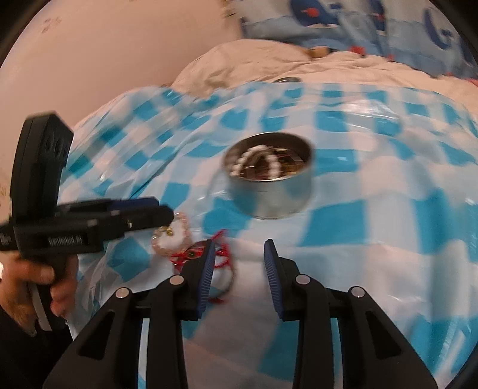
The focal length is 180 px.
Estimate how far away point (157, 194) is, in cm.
27.3
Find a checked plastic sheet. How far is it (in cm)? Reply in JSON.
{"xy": [373, 191], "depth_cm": 13.5}
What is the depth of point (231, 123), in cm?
34.1
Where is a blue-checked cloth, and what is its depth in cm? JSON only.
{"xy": [373, 209], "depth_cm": 12.2}
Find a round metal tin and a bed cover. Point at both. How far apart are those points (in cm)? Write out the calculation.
Round metal tin: pixel (268, 182), depth ~ 15.1 cm
Bed cover: pixel (239, 62), depth ~ 67.1 cm
Offset in the image plane ~ 61.8 cm
Depth offset = 67.1 - 15.1 = 52.0 cm
Distance = sqrt(offset in the image plane**2 + depth offset**2) = sqrt(61.8**2 + 52.0**2) = 80.8 cm
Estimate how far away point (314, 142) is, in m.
0.242
